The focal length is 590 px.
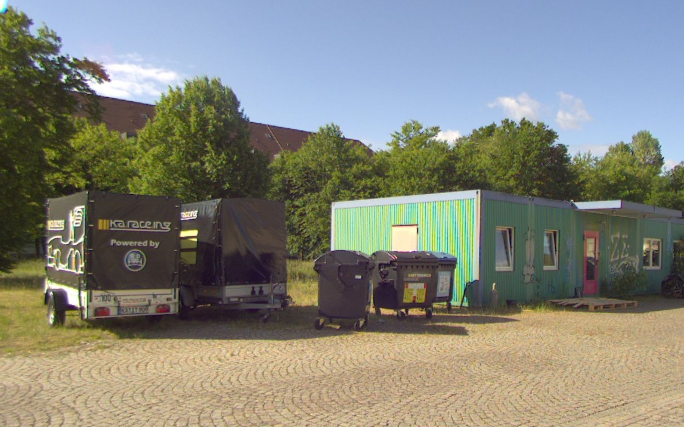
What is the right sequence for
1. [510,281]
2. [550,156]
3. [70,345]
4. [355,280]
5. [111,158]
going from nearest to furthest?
[70,345], [355,280], [510,281], [111,158], [550,156]

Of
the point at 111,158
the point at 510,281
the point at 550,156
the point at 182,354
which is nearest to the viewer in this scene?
the point at 182,354

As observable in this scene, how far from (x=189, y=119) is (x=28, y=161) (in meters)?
11.0

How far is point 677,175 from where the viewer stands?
71.0 metres

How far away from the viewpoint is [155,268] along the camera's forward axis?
34.0 feet

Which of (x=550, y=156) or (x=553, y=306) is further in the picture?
(x=550, y=156)

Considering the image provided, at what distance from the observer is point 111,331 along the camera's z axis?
32.8 feet

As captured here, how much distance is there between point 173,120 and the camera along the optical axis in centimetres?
3777

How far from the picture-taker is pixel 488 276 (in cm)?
1548

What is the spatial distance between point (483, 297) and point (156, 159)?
2652cm

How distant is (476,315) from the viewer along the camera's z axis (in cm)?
1260

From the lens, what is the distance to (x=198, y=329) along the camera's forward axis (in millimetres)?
10552

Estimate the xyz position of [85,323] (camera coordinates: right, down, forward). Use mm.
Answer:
(-4829, 1994, 11125)

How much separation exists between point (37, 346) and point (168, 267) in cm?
252

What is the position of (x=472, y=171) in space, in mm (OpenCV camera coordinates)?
(9532, -2922, 42654)

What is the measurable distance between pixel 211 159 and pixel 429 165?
16.0 meters

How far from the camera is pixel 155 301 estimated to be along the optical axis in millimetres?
10421

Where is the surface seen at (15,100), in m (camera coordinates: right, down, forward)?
(-16.23, -5.38, 30.20)

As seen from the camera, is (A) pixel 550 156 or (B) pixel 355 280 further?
(A) pixel 550 156

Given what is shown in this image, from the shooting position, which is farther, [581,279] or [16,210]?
[16,210]

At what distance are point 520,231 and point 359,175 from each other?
44.9m

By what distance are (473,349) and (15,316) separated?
860cm

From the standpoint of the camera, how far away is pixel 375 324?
11.2 meters
